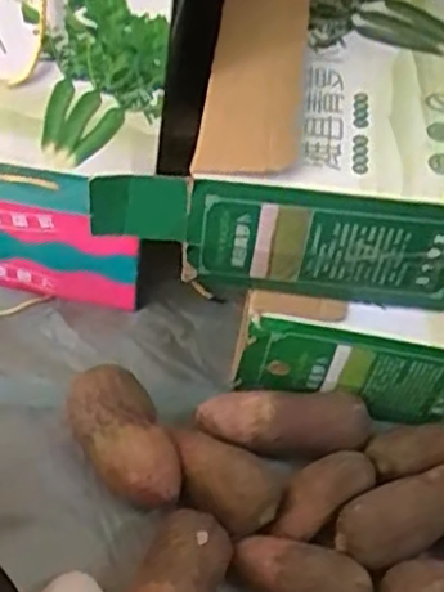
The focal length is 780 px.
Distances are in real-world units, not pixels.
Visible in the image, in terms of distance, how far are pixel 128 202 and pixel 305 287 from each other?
202mm

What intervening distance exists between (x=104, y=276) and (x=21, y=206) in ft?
0.405

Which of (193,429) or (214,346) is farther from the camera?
(214,346)

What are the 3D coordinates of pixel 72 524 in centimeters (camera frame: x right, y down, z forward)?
(-15.2, 23.3, 76.9)

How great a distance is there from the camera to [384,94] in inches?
33.01

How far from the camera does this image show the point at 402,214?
741 millimetres

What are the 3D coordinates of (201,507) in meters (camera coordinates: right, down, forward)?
(-0.019, 0.203, 0.736)

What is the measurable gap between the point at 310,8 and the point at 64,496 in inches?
23.09

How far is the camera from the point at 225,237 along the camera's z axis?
0.767m

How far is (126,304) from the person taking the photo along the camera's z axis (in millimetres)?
953

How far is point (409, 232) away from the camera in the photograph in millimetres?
752

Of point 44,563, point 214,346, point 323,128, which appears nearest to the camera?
point 44,563

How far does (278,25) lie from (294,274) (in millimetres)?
275

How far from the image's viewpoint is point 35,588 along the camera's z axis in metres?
0.712

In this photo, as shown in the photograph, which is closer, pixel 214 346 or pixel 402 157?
pixel 402 157

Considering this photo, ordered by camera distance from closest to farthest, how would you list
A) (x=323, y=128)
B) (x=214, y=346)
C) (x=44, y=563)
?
1. (x=44, y=563)
2. (x=323, y=128)
3. (x=214, y=346)

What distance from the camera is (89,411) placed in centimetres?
78.6

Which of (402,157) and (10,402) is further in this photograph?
(10,402)

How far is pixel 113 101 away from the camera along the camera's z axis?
0.840 metres

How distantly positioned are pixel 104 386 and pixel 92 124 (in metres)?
0.280

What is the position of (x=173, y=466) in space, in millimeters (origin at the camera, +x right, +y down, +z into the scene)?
(-48, 169, 764)

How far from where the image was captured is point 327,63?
0.876 meters

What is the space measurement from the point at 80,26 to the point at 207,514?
478 mm
